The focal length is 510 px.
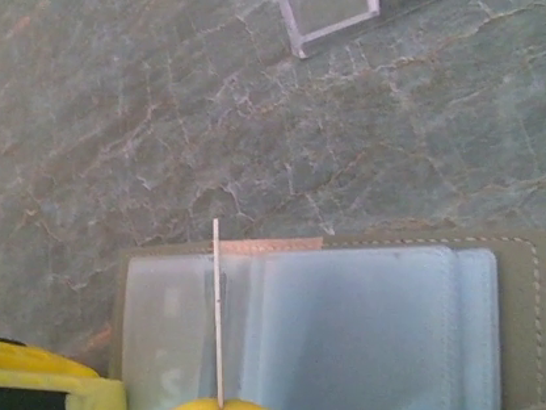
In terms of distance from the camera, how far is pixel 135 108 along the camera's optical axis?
24.9 cm

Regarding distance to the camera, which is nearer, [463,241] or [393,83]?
[463,241]

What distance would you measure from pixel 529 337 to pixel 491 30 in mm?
87

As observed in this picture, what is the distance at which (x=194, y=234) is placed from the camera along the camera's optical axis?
0.662 ft

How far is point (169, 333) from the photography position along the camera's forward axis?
0.19 m

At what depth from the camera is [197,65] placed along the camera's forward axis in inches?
9.09

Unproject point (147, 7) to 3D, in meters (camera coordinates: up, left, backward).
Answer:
(0.103, 0.066, -0.269)

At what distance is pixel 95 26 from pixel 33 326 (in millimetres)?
173

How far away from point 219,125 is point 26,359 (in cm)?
12.0

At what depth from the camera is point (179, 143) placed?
223mm

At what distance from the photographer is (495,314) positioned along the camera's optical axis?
133 mm

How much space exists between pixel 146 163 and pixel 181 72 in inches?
1.75

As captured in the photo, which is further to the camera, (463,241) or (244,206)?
(244,206)

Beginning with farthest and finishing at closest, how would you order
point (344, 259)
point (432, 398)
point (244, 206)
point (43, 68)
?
1. point (43, 68)
2. point (244, 206)
3. point (344, 259)
4. point (432, 398)

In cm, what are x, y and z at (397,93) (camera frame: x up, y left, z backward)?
(3.5, -3.9, -16.9)

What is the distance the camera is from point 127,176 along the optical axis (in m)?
0.24

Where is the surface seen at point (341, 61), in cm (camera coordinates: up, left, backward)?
(5.0, -2.4, -18.5)

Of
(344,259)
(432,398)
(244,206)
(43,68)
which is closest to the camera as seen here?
(432,398)

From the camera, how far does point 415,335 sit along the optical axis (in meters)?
0.14

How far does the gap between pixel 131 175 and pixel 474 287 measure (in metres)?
0.16

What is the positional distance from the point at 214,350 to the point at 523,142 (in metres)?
0.11

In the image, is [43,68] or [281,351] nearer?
[281,351]

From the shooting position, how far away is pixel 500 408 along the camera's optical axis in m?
0.13
